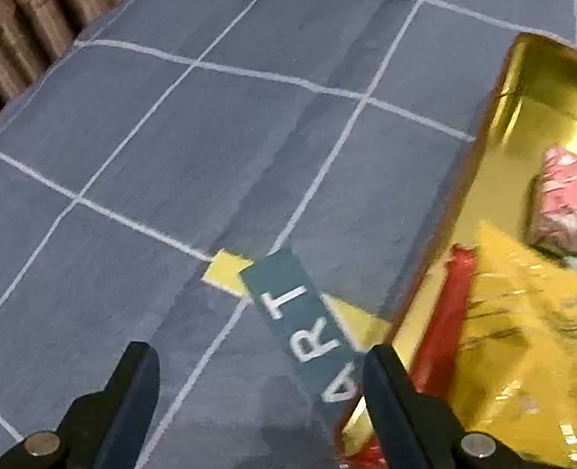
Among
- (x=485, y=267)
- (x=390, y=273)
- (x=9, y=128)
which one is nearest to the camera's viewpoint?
(x=485, y=267)

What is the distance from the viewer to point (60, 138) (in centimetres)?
28.8

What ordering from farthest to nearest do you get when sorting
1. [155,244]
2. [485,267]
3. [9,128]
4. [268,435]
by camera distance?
[9,128] → [155,244] → [268,435] → [485,267]

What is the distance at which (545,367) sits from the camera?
125mm

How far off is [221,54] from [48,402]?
245mm

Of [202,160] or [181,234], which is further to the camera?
[202,160]

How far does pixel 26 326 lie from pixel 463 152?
0.821 ft

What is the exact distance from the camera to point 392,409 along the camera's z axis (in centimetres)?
9.1

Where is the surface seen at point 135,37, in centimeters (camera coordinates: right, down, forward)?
(-12.1, -15.8, 34.0)

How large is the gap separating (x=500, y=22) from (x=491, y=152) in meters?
0.14

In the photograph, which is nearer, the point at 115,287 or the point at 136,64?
the point at 115,287

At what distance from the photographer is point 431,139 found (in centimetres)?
24.8

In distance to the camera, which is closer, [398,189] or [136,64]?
[398,189]

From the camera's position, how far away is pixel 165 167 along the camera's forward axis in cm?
26.0

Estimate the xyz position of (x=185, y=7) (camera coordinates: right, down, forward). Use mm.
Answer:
(-84, -189, 354)

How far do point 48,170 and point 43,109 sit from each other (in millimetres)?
68

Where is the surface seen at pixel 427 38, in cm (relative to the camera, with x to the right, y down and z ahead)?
(9.6, -13.3, 29.3)

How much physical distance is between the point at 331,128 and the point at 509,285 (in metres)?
0.15

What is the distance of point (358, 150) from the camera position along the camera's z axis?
0.817 feet

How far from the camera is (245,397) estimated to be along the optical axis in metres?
0.19

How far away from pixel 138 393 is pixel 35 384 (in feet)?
0.47

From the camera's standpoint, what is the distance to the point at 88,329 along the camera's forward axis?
0.698 feet

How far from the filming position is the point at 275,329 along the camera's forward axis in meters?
0.20
